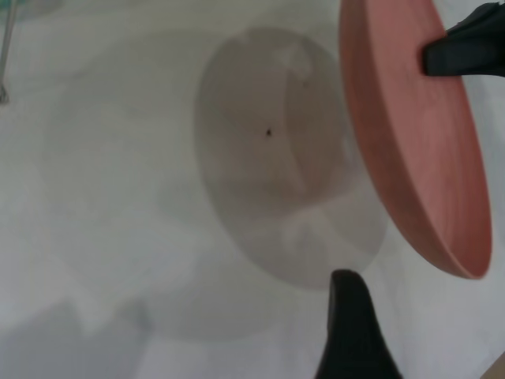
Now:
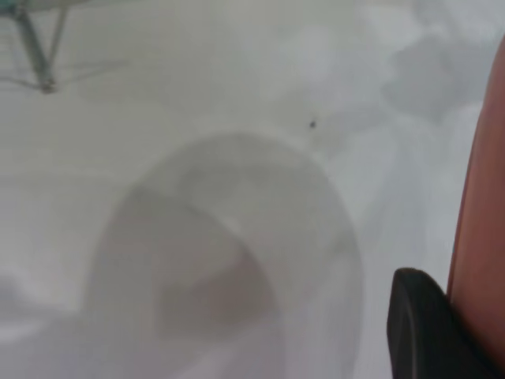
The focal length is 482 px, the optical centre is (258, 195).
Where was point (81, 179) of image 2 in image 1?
[38, 187]
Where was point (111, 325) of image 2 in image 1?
[69, 329]
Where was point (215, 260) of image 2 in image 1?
[174, 264]
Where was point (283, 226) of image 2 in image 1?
[243, 230]
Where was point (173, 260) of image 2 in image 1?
[132, 264]
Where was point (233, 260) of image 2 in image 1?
[192, 264]
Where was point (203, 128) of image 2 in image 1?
[162, 136]
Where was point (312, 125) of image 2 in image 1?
[271, 132]
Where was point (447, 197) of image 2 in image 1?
hidden
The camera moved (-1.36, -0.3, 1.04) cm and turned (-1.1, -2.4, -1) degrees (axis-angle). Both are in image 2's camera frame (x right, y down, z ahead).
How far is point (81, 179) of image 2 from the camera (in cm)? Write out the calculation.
Match in image 1: (38, 187)
Lens distortion: small
Corrected for the turn = (38, 187) rotated by (1.1, 2.4, 1) degrees = (62, 174)
Shift in x = 62 - 81 = -19 px
Pixels from centre = 62 - 258 = -196 px
Depth = (focal length * move right - pixels from centre * move ahead) / shift = (482 * (-1.36) - (-196) * 1.04) / (-19) = (-655.52 - (-203.84)) / (-19) = -451.68 / (-19) = 23.8 cm
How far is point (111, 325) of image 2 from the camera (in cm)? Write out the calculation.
Match in image 1: (69, 329)
Lens distortion: small
Corrected for the turn = (69, 329) rotated by (1.1, 2.4, 1) degrees = (91, 314)
Shift in x = 91 - 111 = -20 px
Pixels from centre = 91 - 258 = -167 px
Depth = (focal length * move right - pixels from centre * move ahead) / shift = (482 * (-1.36) - (-167) * 1.04) / (-20) = (-655.52 - (-173.68)) / (-20) = -481.84 / (-20) = 24.1 cm
